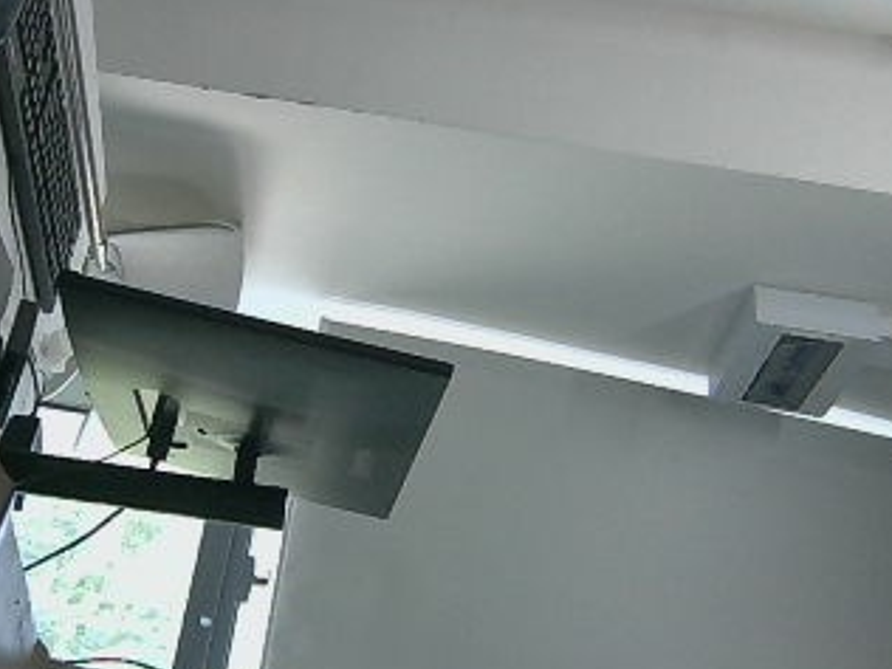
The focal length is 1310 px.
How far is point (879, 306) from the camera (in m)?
2.555
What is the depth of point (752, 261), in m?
2.511
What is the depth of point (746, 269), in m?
2.529
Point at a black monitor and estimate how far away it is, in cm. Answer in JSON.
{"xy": [266, 407], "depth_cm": 115.5}
